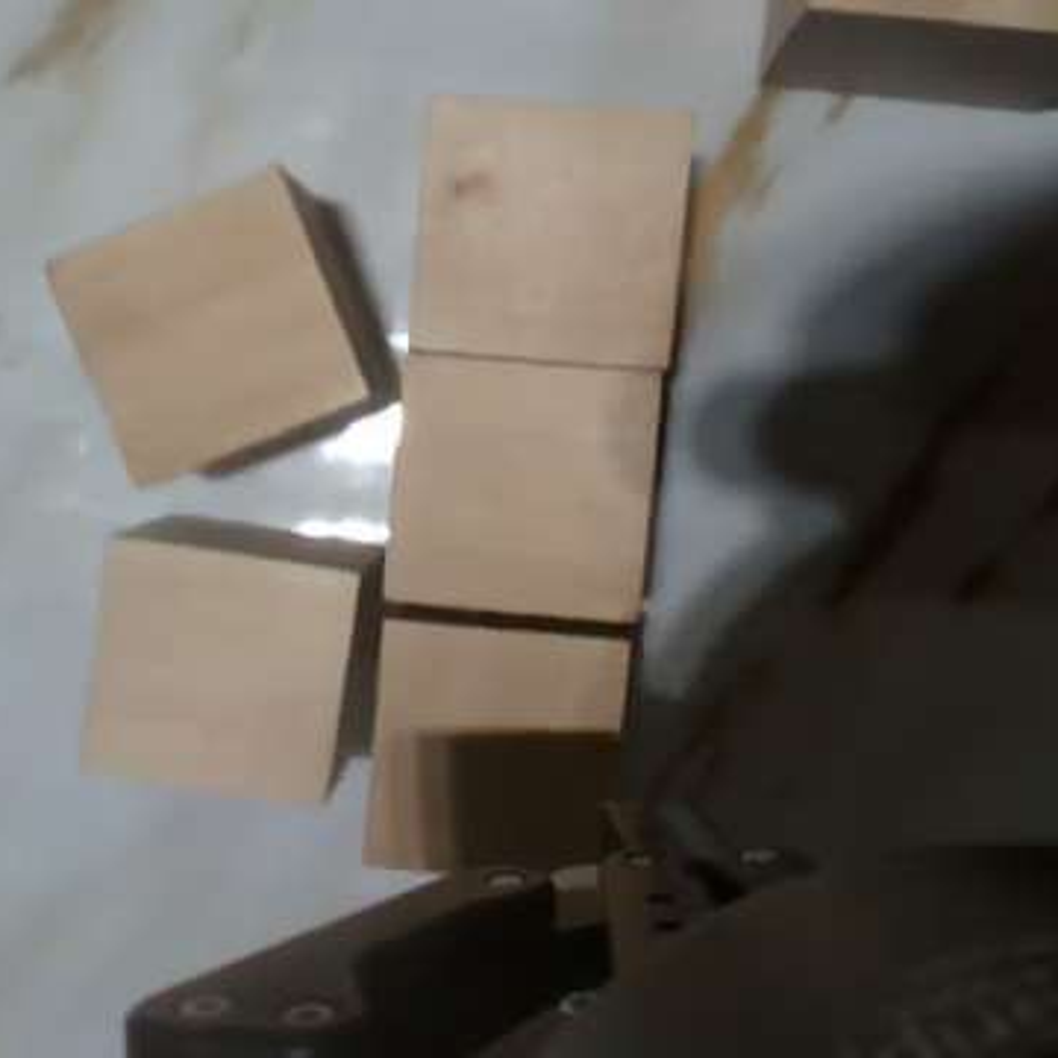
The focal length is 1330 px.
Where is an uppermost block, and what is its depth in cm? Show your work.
Location: (556, 180)
Endpoints: (421, 220), (682, 243)
Size in pixels = √((682 − 421)² + (243 − 220)²) = 262 px
Actual size ≈ 4.9 cm
Depth = focal length × actual size / size in pixels = 1330 × 4.9 / 262 = 24.9 cm
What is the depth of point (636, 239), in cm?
24.6
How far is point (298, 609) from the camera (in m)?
0.256
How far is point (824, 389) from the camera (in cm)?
29.3
